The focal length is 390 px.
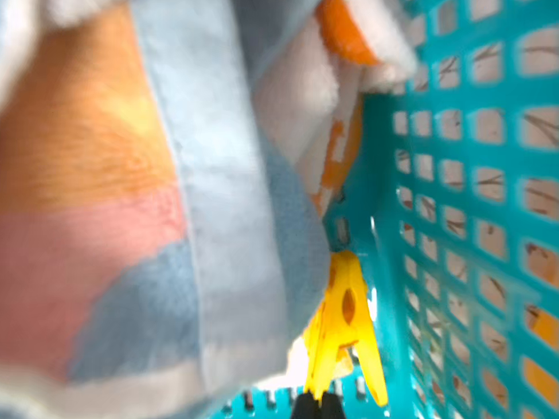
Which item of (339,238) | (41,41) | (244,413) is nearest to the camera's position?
(41,41)

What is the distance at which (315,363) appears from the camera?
12.7cm

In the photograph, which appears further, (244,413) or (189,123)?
(244,413)

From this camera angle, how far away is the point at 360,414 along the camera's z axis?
0.15 meters

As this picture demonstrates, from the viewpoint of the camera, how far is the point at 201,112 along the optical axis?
5.9 centimetres

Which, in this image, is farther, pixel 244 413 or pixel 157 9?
pixel 244 413

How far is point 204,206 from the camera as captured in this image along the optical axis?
0.204 ft

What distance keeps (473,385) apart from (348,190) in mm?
66

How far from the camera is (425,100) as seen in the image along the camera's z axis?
0.294 feet

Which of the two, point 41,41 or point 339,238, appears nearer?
point 41,41

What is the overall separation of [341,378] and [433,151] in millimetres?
93

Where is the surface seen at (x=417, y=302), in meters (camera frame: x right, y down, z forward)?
(0.043, 0.026, 0.115)

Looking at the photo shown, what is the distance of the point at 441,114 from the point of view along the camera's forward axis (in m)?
0.08

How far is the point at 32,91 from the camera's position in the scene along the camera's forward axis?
5.5cm

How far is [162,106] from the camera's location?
0.192 feet

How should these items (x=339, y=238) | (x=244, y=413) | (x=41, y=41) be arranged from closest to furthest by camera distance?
1. (x=41, y=41)
2. (x=339, y=238)
3. (x=244, y=413)

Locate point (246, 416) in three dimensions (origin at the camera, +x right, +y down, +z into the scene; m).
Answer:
(-0.012, 0.077, 0.158)

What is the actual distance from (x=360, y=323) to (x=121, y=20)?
103 millimetres

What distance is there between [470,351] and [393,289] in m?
0.04

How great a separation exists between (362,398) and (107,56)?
0.456 ft

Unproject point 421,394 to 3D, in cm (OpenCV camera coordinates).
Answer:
(4.9, 5.9, 12.8)

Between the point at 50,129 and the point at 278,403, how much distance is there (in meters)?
0.13

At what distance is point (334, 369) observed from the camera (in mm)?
137
